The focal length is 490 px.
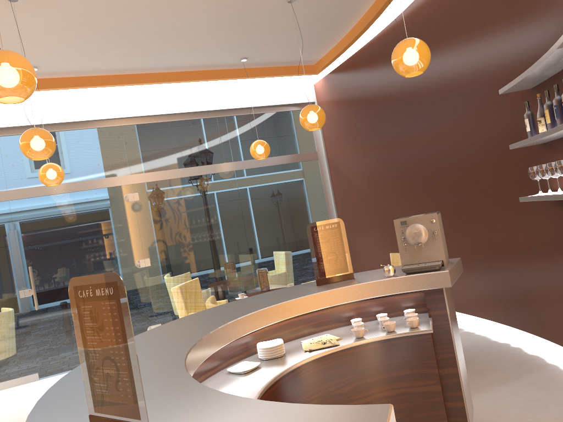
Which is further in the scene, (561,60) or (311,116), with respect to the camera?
(311,116)

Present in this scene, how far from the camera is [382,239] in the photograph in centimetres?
730

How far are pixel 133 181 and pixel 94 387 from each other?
6357 millimetres

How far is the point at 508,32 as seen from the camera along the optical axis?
4051 mm

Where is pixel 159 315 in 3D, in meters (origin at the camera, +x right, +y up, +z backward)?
(-1.83, -1.57, -7.33)

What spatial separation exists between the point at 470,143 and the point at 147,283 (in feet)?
16.1

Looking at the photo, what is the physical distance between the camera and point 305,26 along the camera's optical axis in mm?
6352

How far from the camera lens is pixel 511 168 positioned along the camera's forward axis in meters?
4.41

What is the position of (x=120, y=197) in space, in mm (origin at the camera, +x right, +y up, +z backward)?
(-2395, 201, -7261)

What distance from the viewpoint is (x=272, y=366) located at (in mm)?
2559

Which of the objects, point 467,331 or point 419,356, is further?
point 467,331

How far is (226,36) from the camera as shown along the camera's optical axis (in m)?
6.22

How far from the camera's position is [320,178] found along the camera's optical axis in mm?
8516

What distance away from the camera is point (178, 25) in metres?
5.64

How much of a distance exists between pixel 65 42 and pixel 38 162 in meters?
2.07

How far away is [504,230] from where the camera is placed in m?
4.71

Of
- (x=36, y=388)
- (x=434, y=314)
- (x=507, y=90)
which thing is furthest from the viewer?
(x=36, y=388)

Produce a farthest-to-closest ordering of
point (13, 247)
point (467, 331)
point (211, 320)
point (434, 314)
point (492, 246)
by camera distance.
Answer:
1. point (13, 247)
2. point (467, 331)
3. point (492, 246)
4. point (434, 314)
5. point (211, 320)

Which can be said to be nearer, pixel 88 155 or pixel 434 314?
pixel 434 314

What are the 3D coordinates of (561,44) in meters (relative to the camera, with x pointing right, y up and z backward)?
(1.53, 0.91, -2.67)

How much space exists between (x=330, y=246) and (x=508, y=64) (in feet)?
7.80

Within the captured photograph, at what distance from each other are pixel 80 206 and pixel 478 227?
5335mm

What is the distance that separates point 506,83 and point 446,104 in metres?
1.15
